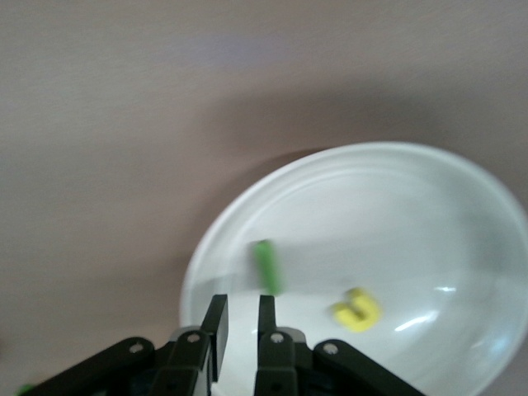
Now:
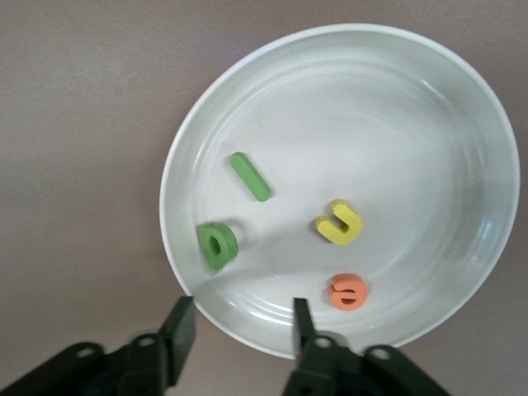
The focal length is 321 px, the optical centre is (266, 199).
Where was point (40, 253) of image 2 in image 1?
[47, 317]
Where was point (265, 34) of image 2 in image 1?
[300, 130]
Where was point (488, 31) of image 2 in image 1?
[514, 145]
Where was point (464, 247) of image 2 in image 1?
[475, 343]
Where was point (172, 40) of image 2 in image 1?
[207, 128]
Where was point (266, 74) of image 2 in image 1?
[300, 174]
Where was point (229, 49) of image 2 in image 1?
[264, 141]
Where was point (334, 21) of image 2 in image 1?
[369, 123]
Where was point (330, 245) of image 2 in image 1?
[345, 330]
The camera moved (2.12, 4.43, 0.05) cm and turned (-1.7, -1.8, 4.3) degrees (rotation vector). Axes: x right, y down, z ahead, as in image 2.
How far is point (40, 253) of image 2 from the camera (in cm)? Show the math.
Same point in image 1: (47, 317)
Lens distortion: small
With the camera's turn undone = (47, 317) rotated by (1.7, 1.8, -4.3) degrees = (72, 319)
Shift in y = 319 - 253 = 66 px
Pixels from centre = 319 - 199 = 120 px
Depth = (focal length * move down - pixels from centre * move ahead) / shift = (321 * 4.43 - 120 * 0.05) / 66 = (1422.03 - 6) / 66 = 1416.03 / 66 = 21.5 cm
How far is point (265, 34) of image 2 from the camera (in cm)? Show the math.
Same point in image 1: (300, 130)
Lens distortion: small
With the camera's turn undone = (300, 130) rotated by (1.7, 1.8, -4.3) degrees = (305, 117)
Shift in y = 117 - 34 = 83 px
Pixels from centre = 117 - 199 = -82 px
Depth = (focal length * move down - pixels from centre * move ahead) / shift = (321 * 4.43 - (-82) * 0.05) / 83 = (1422.03 - (-4.1)) / 83 = 1426.13 / 83 = 17.2 cm
